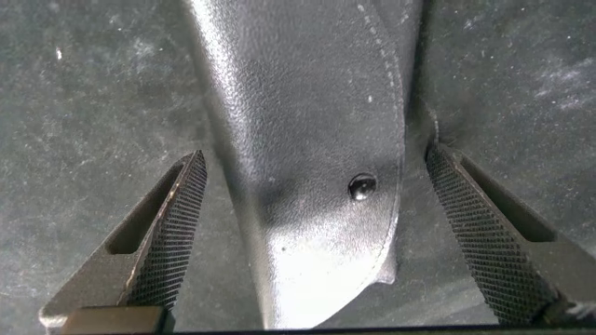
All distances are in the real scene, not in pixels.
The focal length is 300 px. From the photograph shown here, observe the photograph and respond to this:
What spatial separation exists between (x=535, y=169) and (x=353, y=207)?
0.084m

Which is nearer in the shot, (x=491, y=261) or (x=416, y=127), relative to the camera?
(x=491, y=261)

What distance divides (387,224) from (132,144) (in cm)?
11.3

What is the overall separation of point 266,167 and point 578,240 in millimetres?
156

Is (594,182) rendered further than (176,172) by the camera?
Yes

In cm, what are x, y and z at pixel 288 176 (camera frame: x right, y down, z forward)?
(-0.1, 0.3, 9.4)

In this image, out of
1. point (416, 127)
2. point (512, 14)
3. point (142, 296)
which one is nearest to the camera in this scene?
point (142, 296)

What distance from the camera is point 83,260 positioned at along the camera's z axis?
177mm

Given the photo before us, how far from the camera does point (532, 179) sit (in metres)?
0.127

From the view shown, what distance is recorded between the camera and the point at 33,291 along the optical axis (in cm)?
19.8

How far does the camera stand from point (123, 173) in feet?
0.466

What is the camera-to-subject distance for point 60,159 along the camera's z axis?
141 mm

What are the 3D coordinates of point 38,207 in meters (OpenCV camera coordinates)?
(-0.135, 0.022, 0.158)

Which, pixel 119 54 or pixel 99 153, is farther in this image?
pixel 99 153

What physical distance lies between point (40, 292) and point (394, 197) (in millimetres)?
234

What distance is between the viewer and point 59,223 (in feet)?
0.536

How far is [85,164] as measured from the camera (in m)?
0.141

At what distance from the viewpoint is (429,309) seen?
17.4cm

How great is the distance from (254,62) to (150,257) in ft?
0.181

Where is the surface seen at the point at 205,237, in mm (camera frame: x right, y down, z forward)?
(-46, 38, 160)

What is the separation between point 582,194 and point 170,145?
0.180 meters

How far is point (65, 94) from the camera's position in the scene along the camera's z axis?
0.124 meters

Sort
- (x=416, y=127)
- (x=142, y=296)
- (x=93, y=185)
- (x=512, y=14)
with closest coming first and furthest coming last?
(x=142, y=296), (x=512, y=14), (x=416, y=127), (x=93, y=185)
